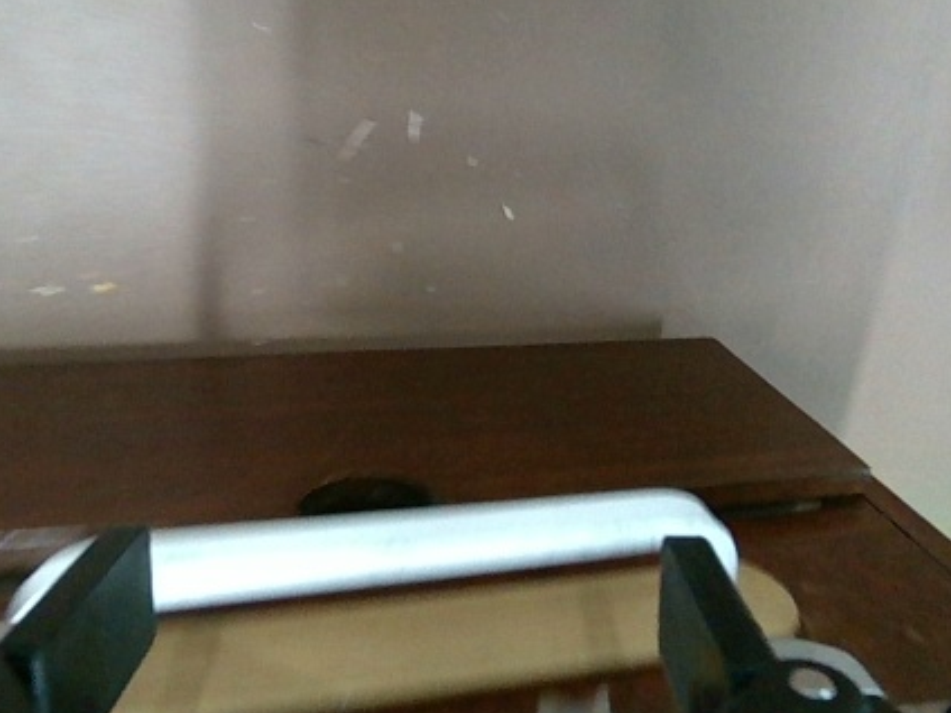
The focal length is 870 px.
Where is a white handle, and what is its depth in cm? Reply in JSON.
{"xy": [306, 557], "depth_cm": 18.2}
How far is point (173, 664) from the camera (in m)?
0.191
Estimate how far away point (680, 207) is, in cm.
34.2
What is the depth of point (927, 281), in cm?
38.6
